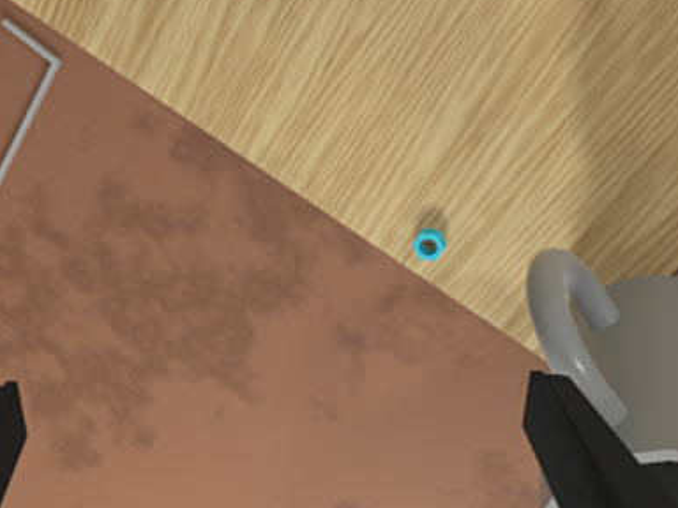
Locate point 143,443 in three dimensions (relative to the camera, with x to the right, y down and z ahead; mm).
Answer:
(-87, 85, 368)

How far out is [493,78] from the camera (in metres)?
0.266

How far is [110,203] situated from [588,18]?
7.07 inches

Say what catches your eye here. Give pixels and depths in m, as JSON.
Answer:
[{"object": "nut", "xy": [422, 249], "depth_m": 0.293}, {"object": "hex key", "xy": [34, 103], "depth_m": 0.306}]

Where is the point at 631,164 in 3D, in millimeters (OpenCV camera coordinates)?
(88, -27, 268)

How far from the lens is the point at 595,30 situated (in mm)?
254

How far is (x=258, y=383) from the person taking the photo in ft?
1.109

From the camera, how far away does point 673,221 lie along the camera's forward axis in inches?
10.70

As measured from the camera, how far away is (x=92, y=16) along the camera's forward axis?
289 millimetres

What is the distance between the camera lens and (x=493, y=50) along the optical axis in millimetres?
263

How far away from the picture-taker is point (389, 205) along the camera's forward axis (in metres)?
0.292

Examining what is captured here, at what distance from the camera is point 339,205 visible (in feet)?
0.972

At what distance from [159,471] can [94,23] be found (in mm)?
198
